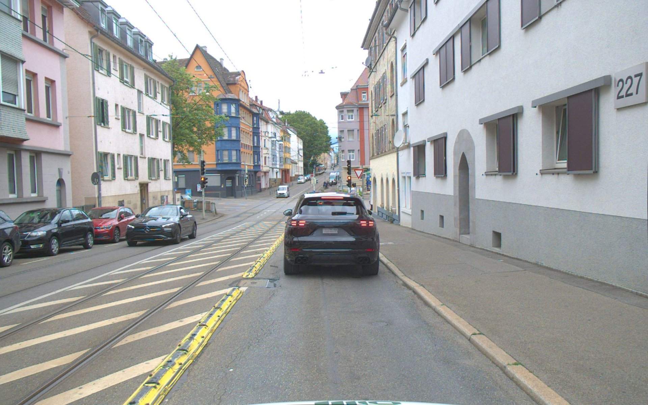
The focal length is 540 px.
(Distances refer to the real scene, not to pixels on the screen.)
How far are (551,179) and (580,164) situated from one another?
1.35 m

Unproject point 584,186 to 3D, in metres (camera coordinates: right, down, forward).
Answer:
(4.23, -0.21, 9.04)

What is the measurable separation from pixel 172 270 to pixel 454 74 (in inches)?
392

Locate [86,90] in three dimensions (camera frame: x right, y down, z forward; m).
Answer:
(-13.21, -5.61, 29.68)

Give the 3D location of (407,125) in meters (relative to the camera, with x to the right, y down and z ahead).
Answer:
(3.85, -3.45, 26.81)

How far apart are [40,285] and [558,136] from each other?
35.0 feet

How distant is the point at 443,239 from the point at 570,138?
32.5ft

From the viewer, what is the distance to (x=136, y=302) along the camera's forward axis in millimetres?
8557

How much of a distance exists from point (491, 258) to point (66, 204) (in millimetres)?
21446

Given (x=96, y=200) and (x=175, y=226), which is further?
(x=96, y=200)

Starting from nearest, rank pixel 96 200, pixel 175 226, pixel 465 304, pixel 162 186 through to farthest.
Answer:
pixel 465 304 → pixel 175 226 → pixel 96 200 → pixel 162 186

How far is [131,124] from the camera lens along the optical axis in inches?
1432

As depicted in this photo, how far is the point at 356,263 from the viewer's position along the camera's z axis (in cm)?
1051

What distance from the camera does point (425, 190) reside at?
21.8 metres

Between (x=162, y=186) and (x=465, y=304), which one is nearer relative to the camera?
(x=465, y=304)

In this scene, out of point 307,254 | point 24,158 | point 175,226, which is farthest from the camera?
point 24,158

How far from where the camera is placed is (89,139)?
2979 cm

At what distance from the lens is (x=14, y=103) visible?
2134 cm

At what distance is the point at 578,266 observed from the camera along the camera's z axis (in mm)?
9274

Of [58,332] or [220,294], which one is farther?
[220,294]

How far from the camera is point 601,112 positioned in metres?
8.45

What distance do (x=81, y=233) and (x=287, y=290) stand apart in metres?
11.8

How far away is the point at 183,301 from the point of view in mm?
8607
